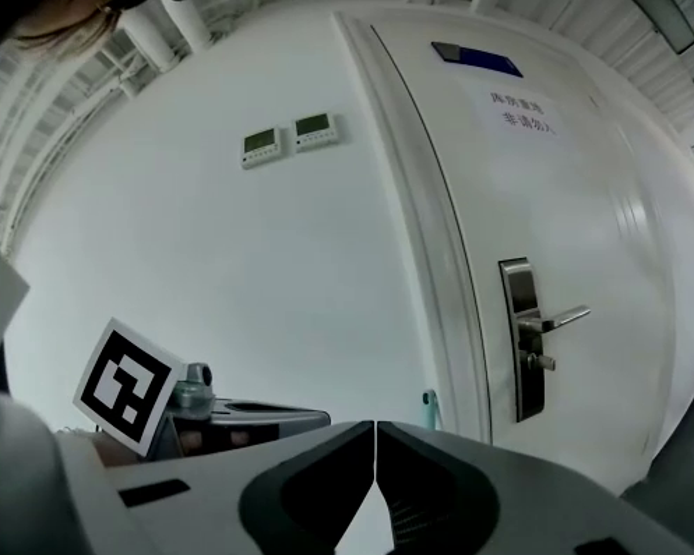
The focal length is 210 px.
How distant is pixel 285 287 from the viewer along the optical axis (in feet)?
1.165

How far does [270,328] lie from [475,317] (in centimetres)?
35.5

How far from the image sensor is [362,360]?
0.329m

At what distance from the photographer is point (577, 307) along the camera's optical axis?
0.960ft

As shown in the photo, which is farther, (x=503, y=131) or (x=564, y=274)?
(x=503, y=131)

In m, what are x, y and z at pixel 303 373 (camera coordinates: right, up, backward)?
(-0.076, -0.158, -0.333)

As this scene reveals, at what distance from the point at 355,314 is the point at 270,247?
0.614 ft

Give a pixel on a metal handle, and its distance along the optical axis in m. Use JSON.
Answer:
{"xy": [570, 317], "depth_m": 0.257}

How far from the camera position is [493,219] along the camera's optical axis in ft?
1.123

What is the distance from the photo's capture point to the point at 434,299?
311 mm

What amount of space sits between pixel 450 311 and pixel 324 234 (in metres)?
0.245

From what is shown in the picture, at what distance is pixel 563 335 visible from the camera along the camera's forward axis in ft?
0.959

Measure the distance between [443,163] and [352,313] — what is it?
331mm

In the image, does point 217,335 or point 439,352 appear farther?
point 217,335

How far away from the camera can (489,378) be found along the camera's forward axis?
0.303 m

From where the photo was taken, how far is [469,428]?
0.921 feet

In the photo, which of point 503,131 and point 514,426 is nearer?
point 514,426

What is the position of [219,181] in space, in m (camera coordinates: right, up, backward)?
(-0.258, 0.197, -0.398)
